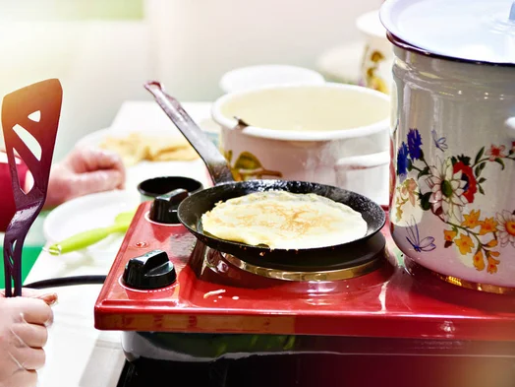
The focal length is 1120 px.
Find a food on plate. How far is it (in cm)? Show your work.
Pixel: (284, 220)
Edges: (201, 218), (367, 224)
Span in the image = sqrt((367 - 201)**2 + (224 - 218)**2) = 166 px
Actual span ~ 17.3 cm
Distance = focal length * actual span / span in the image = 1120 * 17.3 / 166 = 116.7 cm
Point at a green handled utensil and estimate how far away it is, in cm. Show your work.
Pixel: (91, 235)
Edges: (48, 252), (134, 215)
Span in the image = sqrt((134 - 48)**2 + (252 - 215)**2) = 94 px
Actual span ~ 12.1 cm
Distance = focal length * actual span / span in the image = 1120 * 12.1 / 94 = 144.2 cm
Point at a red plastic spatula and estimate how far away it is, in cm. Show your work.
Pixel: (36, 156)
Edges: (11, 295), (38, 83)
Span in the image = sqrt((38 - 11)**2 + (295 - 83)**2) = 214 px
Actual span ~ 20.8 cm
Distance = focal length * actual span / span in the image = 1120 * 20.8 / 214 = 108.9 cm
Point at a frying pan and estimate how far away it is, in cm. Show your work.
Pixel: (257, 185)
Edges: (144, 87), (361, 258)
Span in the image = sqrt((361 - 144)**2 + (258 - 87)**2) = 276 px
Actual span ~ 29.6 cm
Distance = focal length * actual span / span in the image = 1120 * 29.6 / 276 = 120.1 cm
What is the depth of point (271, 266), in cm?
111.2
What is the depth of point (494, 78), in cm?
101.1
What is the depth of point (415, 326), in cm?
105.4
